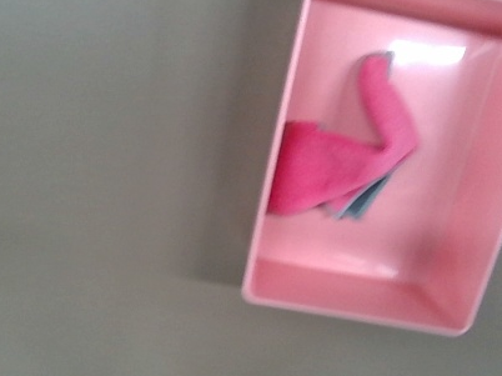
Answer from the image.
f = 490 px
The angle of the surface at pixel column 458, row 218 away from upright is 4 degrees.
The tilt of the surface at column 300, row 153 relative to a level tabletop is 10 degrees.
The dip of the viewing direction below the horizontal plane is 76 degrees.
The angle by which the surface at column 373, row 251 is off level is 1 degree.
